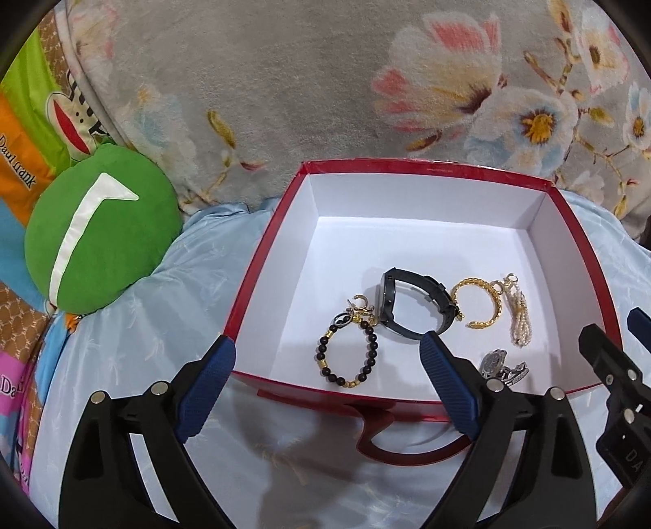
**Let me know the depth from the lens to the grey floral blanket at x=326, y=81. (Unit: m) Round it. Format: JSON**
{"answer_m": 0.25}

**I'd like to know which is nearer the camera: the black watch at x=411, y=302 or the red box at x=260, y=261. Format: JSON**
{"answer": "red box"}

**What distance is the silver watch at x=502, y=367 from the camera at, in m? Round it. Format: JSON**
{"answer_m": 0.18}

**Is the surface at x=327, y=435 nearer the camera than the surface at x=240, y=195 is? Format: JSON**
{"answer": true}

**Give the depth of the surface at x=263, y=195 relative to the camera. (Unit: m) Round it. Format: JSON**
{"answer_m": 0.41}

